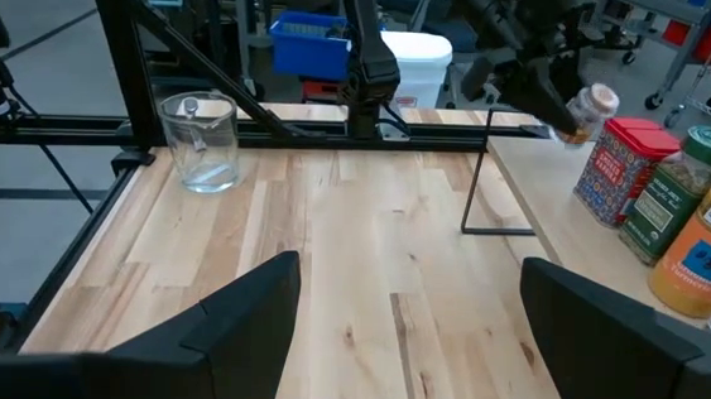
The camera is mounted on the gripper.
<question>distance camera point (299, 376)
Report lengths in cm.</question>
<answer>approx. 39.0 centimeters</answer>
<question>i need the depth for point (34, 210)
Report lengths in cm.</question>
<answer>approx. 173.5 centimeters</answer>
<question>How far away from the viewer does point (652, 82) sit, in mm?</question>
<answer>approx. 3592 millimeters</answer>
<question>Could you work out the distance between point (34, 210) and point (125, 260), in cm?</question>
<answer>approx. 162.1 centimeters</answer>
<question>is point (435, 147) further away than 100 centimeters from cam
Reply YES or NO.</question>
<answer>NO</answer>
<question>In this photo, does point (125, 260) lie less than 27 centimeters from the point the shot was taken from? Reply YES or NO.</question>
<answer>NO</answer>
